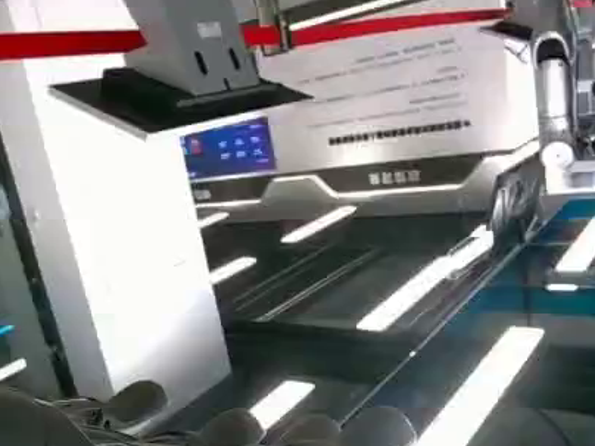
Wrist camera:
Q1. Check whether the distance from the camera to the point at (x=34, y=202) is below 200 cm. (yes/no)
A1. No.

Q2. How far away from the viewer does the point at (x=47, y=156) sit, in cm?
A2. Roughly 314.0 cm.

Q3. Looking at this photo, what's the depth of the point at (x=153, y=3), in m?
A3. Roughly 1.204 m.

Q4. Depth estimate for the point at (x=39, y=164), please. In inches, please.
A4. Roughly 126.3 in.

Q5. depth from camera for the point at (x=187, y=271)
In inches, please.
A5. Roughly 151.1 in.

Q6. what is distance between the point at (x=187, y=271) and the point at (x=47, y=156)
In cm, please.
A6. Roughly 110.9 cm.

